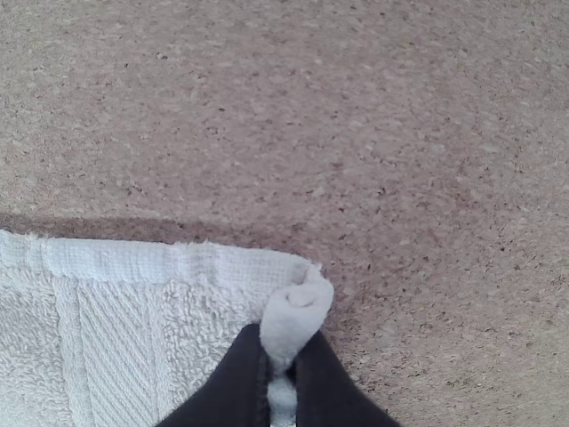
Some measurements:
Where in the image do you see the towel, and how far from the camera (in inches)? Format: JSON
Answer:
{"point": [297, 310], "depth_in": 4}
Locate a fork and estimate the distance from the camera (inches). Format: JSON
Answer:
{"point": null, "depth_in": null}
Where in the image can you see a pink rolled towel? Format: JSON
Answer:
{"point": null}
